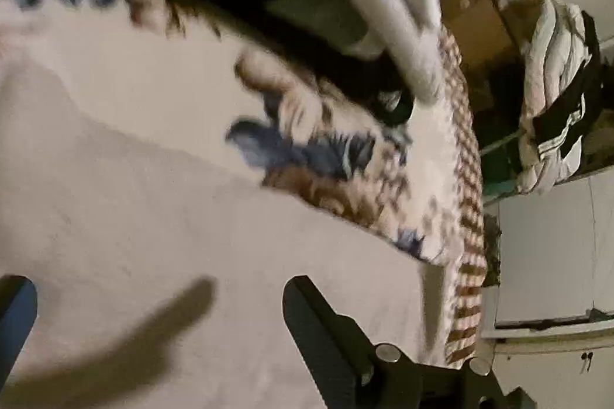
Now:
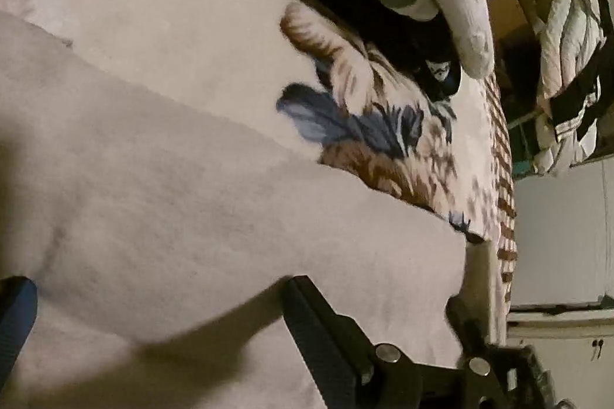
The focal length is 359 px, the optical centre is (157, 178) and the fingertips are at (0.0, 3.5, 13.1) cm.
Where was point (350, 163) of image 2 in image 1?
[291, 186]
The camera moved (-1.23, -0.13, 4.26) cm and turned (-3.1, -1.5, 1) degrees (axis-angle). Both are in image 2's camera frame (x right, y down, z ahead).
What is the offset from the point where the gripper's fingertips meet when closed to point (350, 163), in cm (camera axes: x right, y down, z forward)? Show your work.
In image 1: (291, 186)
Lens distortion: too large to triangulate
Depth by eye: about 17.1 cm
Right of the camera: about 10.3 cm
Down from the camera: about -0.8 cm
Offset = (right, down, depth) - fingertips = (10.3, -0.8, 17.1) - (0.0, 3.5, 13.1) = (10.3, -4.3, 4.0) cm
Between the fingers? no
